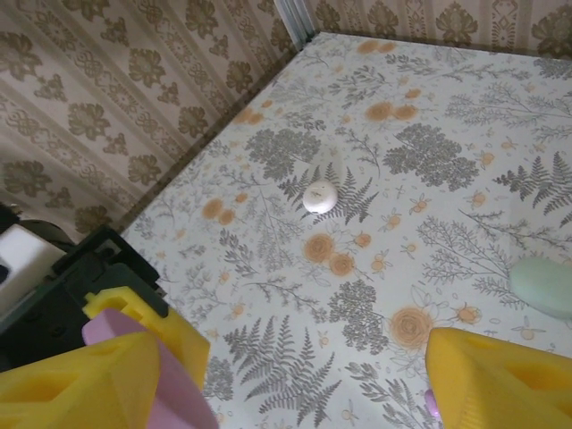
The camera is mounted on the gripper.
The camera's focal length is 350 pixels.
[request] Depth to pixel (17,226), please.
(A) 9.2 inches
(B) 4.5 inches
(C) 6.4 inches
[reply] C
[request] What's the depth to pixel (515,183)?
(A) 29.3 inches
(B) 15.0 inches
[reply] B
[request] Estimate depth: pixel (0,280).
(A) 3.3 inches
(B) 1.1 inches
(C) 1.9 inches
(D) 5.6 inches
[reply] D
[request] Camera distance of pixel (363,404)?
(A) 6.5 inches
(B) 13.0 inches
(C) 25.8 inches
[reply] B
[request] how far away is pixel (385,408) from the camera in this shot
(A) 7.3 inches
(B) 12.6 inches
(C) 21.6 inches
[reply] B
[request] Let me check the distance from pixel (365,412) to pixel (363,404).
[reply] 0.3 inches
